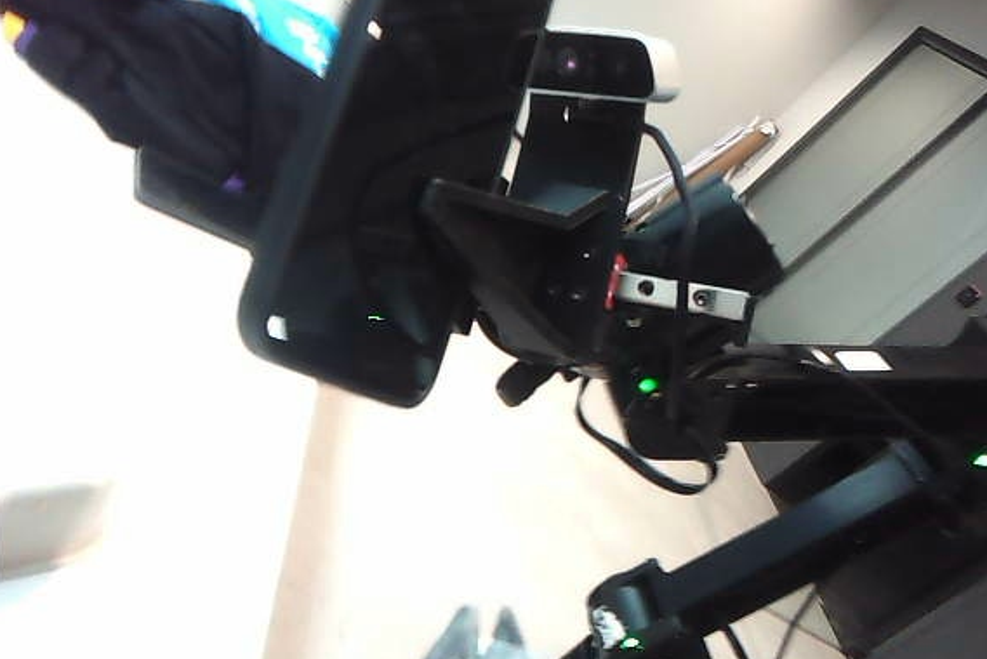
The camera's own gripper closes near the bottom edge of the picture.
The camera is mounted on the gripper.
In 3D, how far are the fingertips from the phone at 400,143?
15.7 centimetres.
